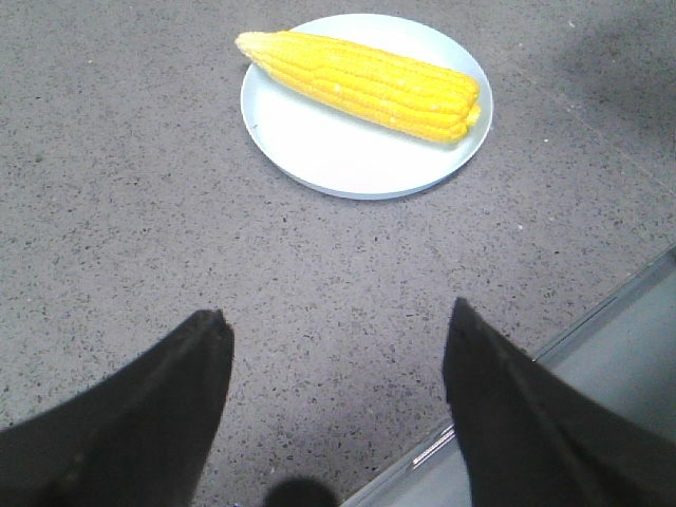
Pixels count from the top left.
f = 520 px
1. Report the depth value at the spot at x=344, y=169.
0.360 m
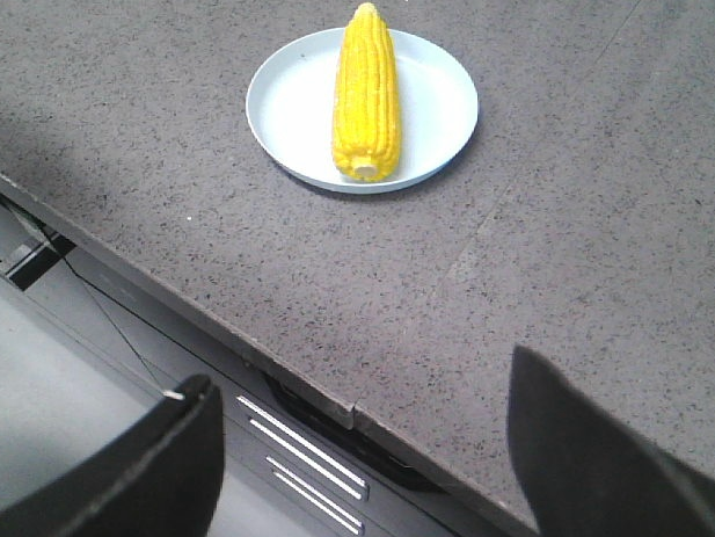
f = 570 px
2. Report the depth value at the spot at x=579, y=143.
0.455 m
